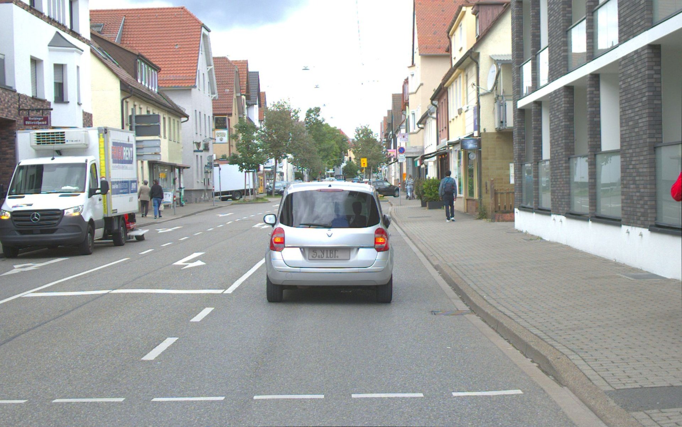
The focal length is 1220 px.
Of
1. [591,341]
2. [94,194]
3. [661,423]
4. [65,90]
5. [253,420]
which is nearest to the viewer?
[661,423]

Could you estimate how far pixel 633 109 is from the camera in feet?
64.1

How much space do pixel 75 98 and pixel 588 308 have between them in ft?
106

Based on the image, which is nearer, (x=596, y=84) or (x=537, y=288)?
(x=537, y=288)

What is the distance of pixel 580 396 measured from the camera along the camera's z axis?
8415mm

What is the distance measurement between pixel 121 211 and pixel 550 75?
1092cm

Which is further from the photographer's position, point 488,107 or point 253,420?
point 488,107

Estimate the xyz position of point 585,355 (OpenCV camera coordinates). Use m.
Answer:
(1.97, 1.16, 9.72)

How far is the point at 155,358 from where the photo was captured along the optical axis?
10714 millimetres

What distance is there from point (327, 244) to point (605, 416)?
298 inches

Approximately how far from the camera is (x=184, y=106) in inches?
2806

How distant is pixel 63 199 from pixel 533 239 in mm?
10836

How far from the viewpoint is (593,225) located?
76.2 ft

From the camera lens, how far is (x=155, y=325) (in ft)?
43.8

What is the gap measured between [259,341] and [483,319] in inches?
128

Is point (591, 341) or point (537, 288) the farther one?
point (537, 288)

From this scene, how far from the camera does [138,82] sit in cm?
5668

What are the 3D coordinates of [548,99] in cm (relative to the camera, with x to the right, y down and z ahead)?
(508, -262, 2938)

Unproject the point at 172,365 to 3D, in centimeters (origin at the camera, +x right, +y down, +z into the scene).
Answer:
(-142, 133, 1043)

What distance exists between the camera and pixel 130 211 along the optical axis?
30248mm

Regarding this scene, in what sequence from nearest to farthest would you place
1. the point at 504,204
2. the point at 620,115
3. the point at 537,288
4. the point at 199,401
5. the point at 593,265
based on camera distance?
the point at 199,401 < the point at 537,288 < the point at 593,265 < the point at 620,115 < the point at 504,204

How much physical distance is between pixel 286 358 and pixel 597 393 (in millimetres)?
3266

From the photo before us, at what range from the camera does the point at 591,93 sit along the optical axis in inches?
1027
